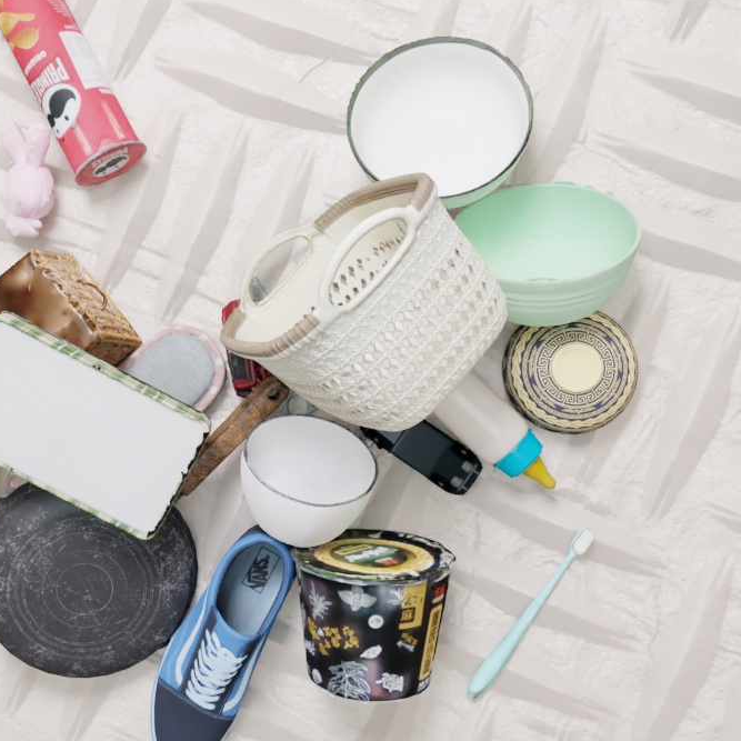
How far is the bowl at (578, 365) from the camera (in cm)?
86.0
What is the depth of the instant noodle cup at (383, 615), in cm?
85.4
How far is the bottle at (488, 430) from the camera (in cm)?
87.6
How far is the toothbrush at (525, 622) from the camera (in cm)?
88.0
